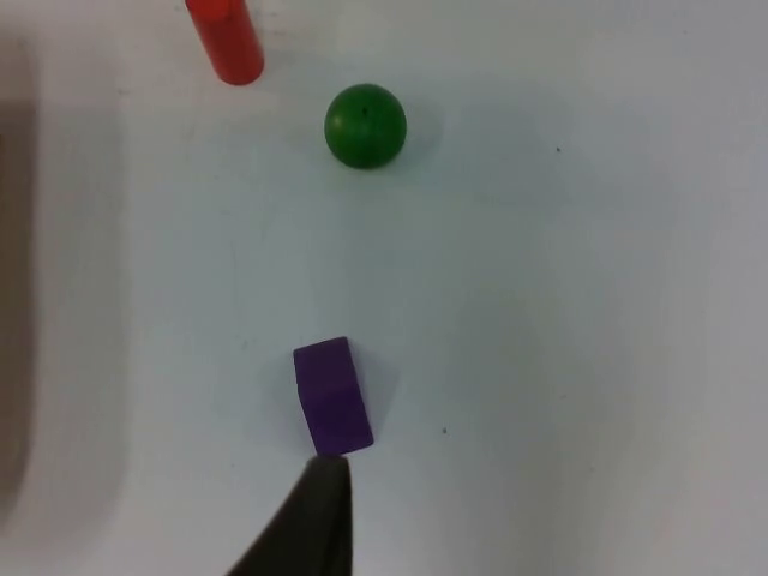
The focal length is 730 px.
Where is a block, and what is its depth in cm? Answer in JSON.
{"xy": [333, 397], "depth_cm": 34.4}
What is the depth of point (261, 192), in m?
0.408
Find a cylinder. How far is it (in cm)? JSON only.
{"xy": [226, 41], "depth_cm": 38.7}
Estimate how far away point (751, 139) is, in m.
0.407
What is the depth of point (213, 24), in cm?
37.3
